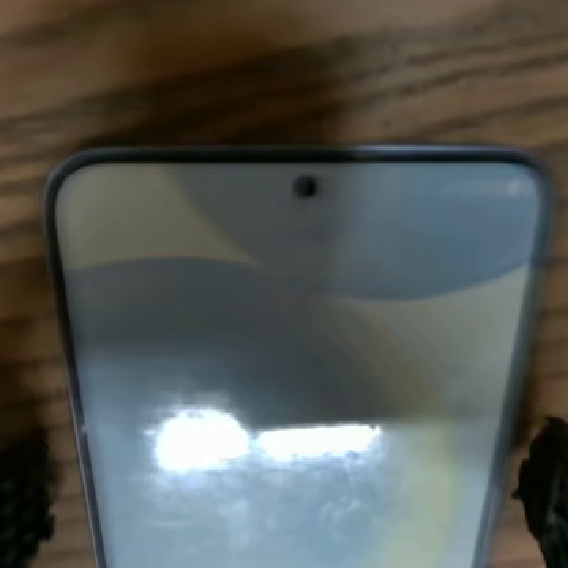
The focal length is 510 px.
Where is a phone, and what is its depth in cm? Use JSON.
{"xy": [297, 283], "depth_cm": 8.6}
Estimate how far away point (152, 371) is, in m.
0.090
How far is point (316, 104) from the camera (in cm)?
7.7
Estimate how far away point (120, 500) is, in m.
0.099
